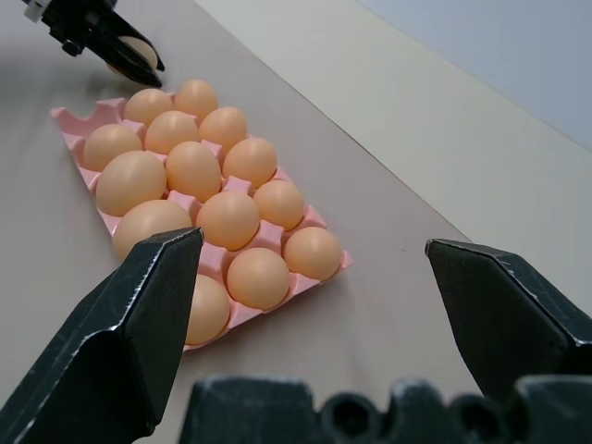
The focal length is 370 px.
Question: Under 30 inches from the camera, the carton at (73, 119)?
Answer: Yes.

Question: What's the depth to point (119, 130) (inches)? Roughly is fine. Tell me briefly.
Answer: Point (119, 130) sits about 11 inches away.

Question: Estimate depth: point (484, 372). In inches, please. Roughly is fine. Tell me briefly.
Answer: About 3 inches from the camera.

Question: At what distance from the camera does point (159, 175) appear (inches)? Roughly is fine. Tell me briefly.
Answer: Roughly 10 inches from the viewpoint.

